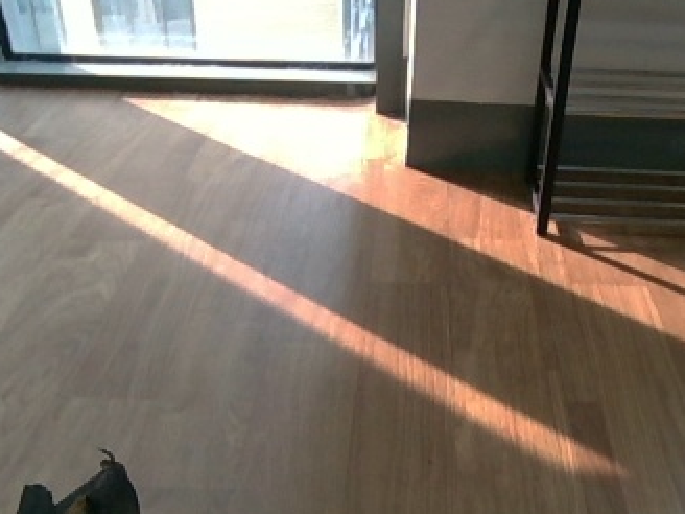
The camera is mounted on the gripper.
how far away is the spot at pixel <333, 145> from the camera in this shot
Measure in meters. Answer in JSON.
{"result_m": 1.50}
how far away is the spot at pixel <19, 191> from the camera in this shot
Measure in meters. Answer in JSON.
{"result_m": 1.36}
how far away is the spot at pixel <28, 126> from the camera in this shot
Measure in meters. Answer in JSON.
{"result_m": 1.61}
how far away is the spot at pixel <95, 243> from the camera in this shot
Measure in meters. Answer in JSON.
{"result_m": 1.20}
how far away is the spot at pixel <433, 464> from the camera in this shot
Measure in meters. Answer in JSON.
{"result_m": 0.79}
